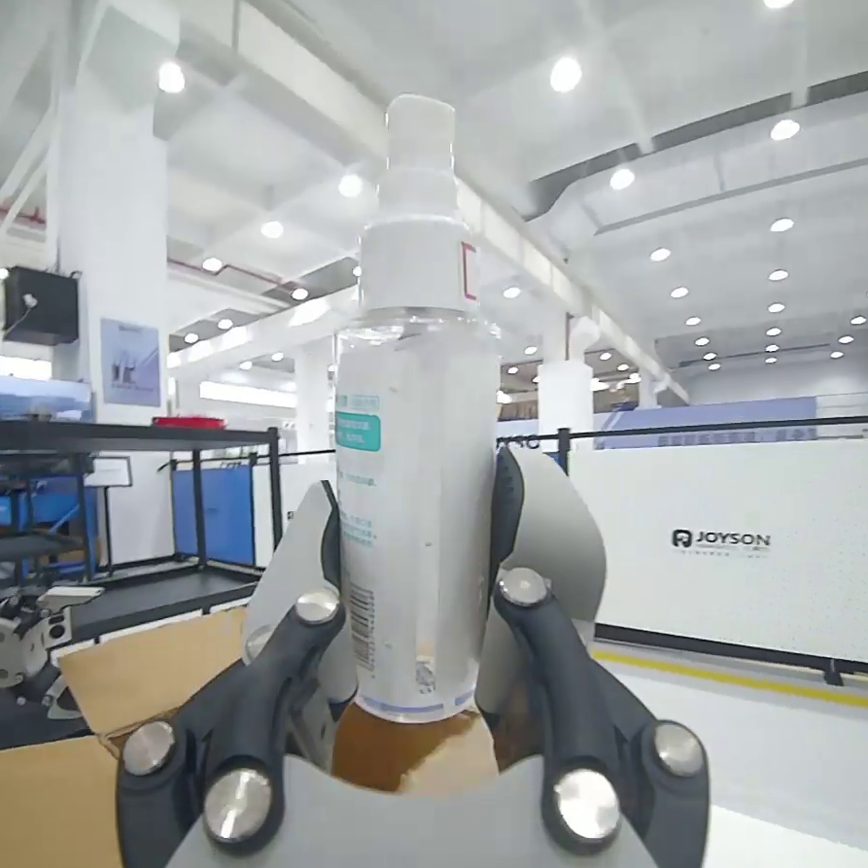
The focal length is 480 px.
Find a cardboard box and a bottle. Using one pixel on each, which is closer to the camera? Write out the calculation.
Cardboard box: pixel (27, 822), depth ~ 28.8 cm
Bottle: pixel (421, 359), depth ~ 9.3 cm
Compare the depths: 9.3 < 28.8
Closer: bottle
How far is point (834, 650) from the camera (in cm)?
192.8
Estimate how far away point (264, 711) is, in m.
0.066
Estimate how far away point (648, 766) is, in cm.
6.6
